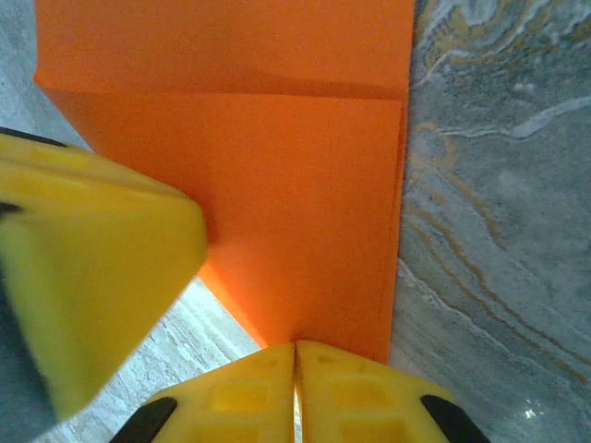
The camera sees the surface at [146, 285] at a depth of 6.5 centimetres.
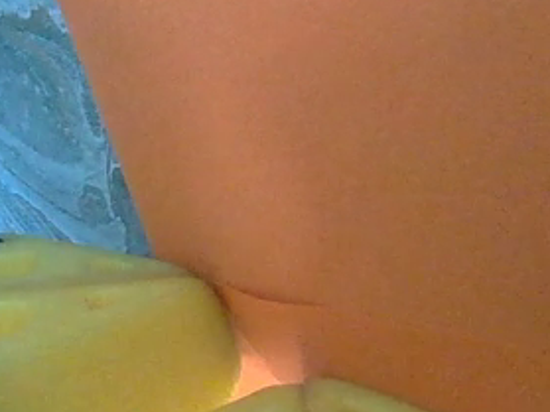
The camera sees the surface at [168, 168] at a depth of 9.7 centimetres.
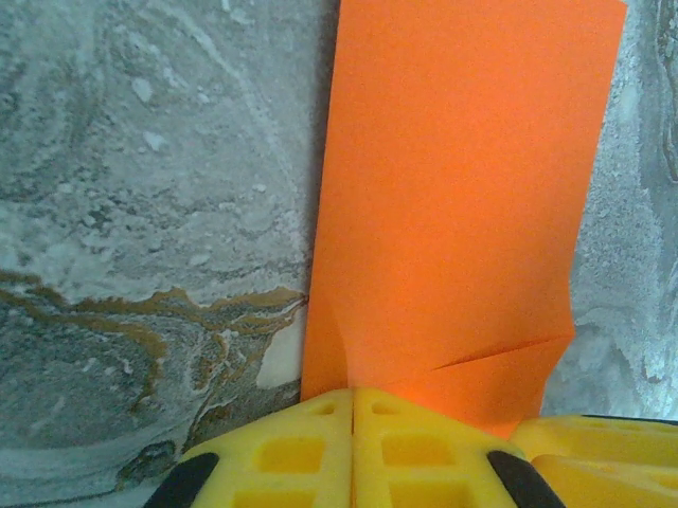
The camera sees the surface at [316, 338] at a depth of 8.3 centimetres.
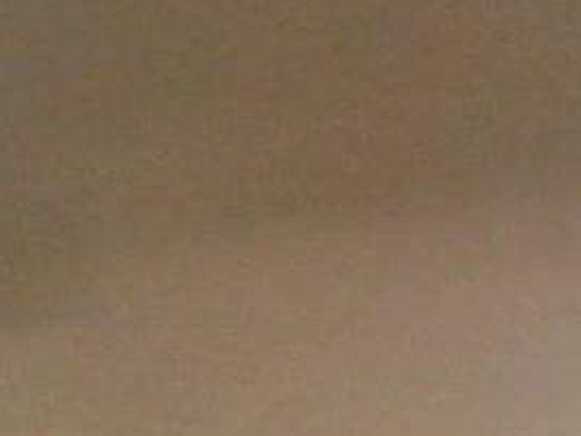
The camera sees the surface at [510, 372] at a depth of 11.9 centimetres.
